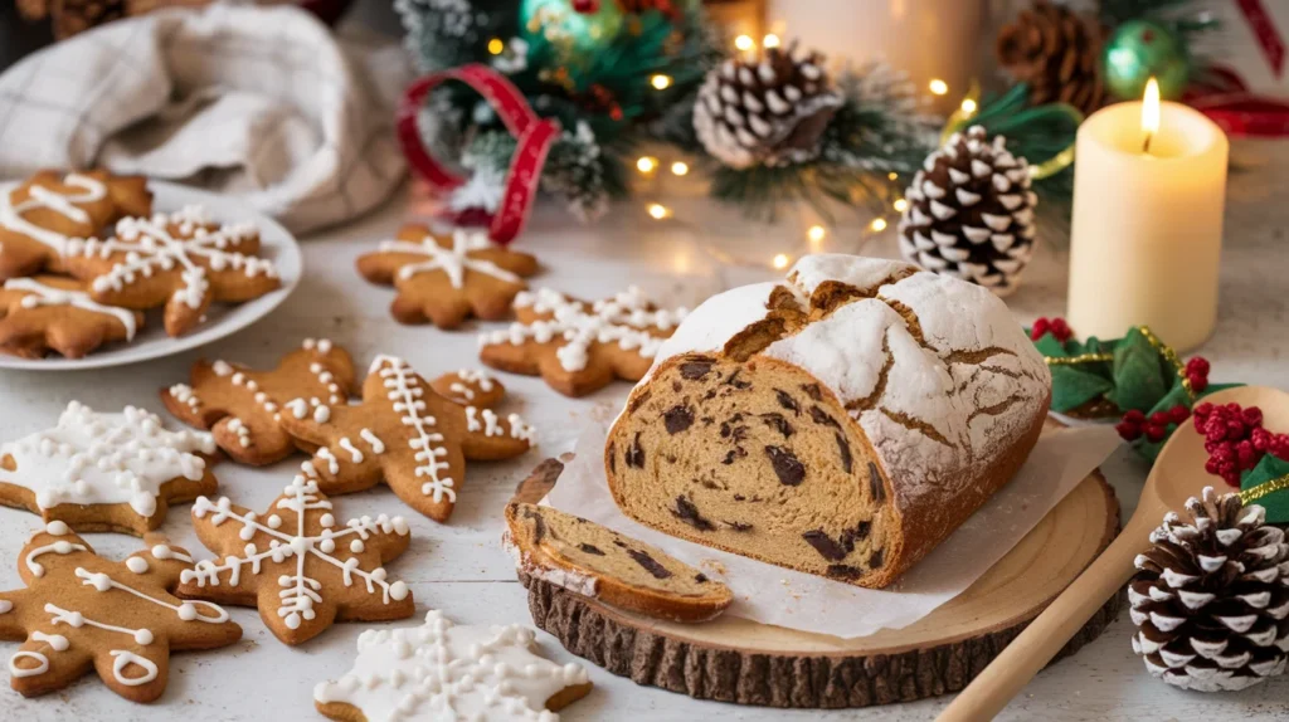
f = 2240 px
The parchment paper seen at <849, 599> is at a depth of 87.6 centimeters.
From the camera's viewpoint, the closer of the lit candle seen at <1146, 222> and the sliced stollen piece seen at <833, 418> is the sliced stollen piece.
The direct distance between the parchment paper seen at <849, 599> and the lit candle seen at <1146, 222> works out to 27.0 centimeters.
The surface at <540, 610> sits 88.2 centimeters from the camera.
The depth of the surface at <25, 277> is 109.4 centimeters.
